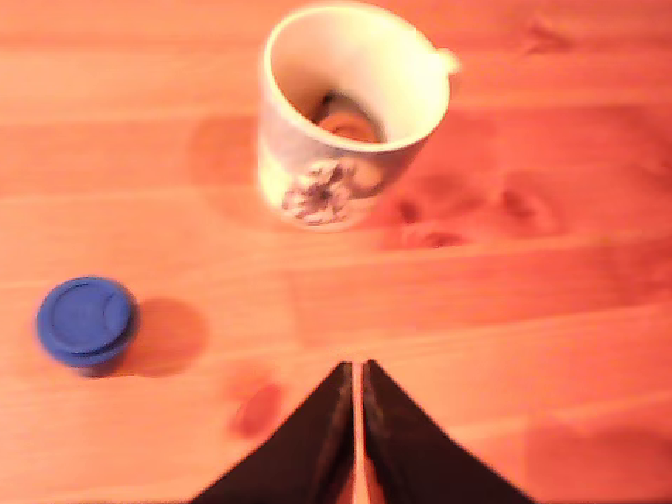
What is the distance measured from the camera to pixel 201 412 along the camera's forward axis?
0.908ft

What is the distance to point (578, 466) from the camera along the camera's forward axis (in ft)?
0.999

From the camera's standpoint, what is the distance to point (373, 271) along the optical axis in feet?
1.076

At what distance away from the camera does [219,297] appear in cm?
30.3

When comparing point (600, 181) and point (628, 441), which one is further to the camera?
point (600, 181)

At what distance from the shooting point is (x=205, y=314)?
0.975 feet

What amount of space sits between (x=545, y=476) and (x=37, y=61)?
331 mm

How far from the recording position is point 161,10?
0.374m

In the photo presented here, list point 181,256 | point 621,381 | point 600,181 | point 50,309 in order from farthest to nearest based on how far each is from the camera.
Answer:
point 600,181 > point 621,381 > point 181,256 > point 50,309

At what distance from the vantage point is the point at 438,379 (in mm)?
309

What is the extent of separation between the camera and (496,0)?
0.449 meters

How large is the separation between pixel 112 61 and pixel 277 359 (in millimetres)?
190

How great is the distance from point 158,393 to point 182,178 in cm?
11.1

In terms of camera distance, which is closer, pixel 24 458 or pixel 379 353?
pixel 24 458

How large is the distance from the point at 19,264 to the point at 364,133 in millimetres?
177

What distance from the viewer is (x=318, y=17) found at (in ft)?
0.959

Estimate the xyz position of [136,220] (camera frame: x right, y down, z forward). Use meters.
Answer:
(-0.098, -0.015, 0.311)

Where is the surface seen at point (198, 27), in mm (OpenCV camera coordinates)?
(-81, -133, 375)

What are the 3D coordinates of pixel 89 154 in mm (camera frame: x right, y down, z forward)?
(-124, -49, 321)

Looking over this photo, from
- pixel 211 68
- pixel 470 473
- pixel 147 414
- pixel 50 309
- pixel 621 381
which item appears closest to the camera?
pixel 470 473

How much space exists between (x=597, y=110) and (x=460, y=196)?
0.432 ft

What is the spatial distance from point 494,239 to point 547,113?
0.109 metres

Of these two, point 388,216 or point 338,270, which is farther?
point 388,216
